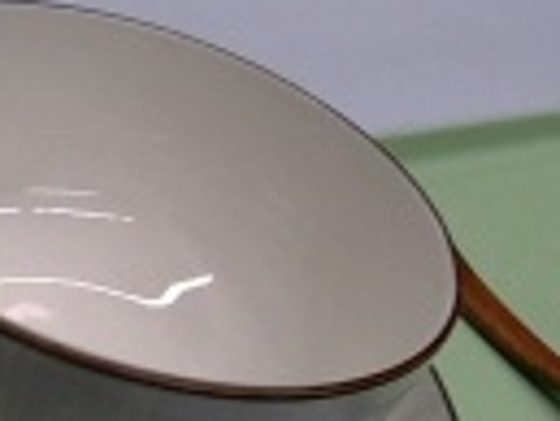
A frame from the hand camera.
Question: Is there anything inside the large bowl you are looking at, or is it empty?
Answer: It looks empty

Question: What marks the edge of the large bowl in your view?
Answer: A thin dark brown line

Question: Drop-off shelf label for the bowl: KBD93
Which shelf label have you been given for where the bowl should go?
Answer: The bowl should go to the shelf labelled KBD93.

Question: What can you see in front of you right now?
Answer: A glossy pale bowl with a thin brown rim fills much of the view, with part of another dish below it, a brown wooden handle and a green surface behind.

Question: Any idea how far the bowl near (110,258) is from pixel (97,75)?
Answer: 4.0 cm

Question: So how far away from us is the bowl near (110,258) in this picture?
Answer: 20.6 cm

